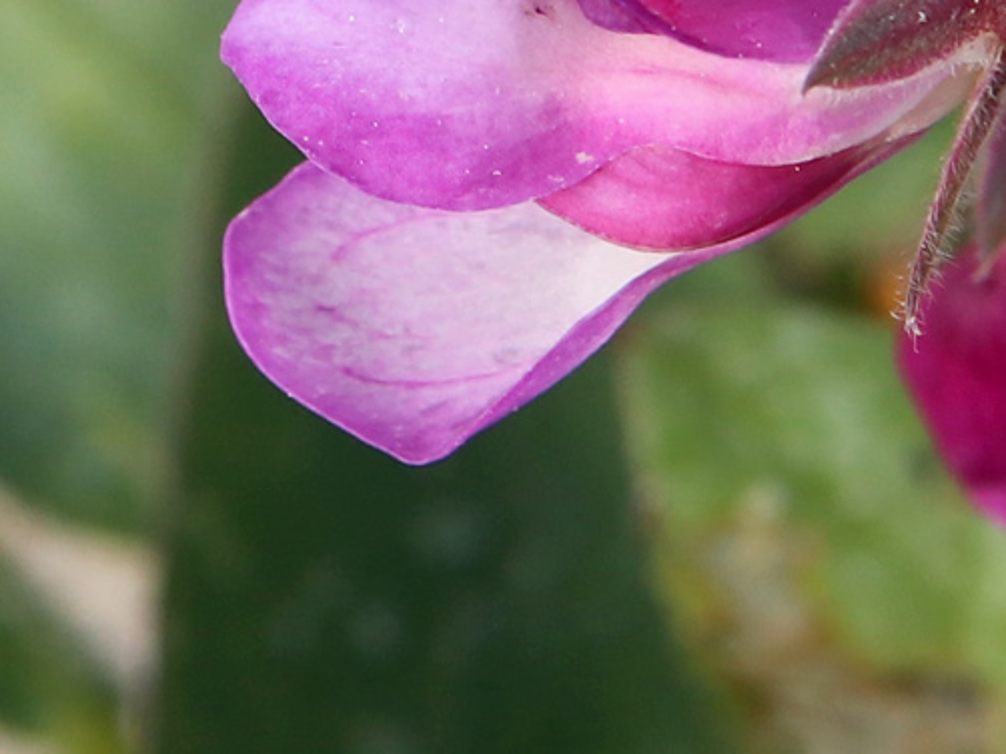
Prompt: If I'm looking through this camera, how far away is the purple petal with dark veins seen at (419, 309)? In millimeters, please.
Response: 112 mm.

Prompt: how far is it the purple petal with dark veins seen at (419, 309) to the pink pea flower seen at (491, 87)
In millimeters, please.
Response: 7 mm.

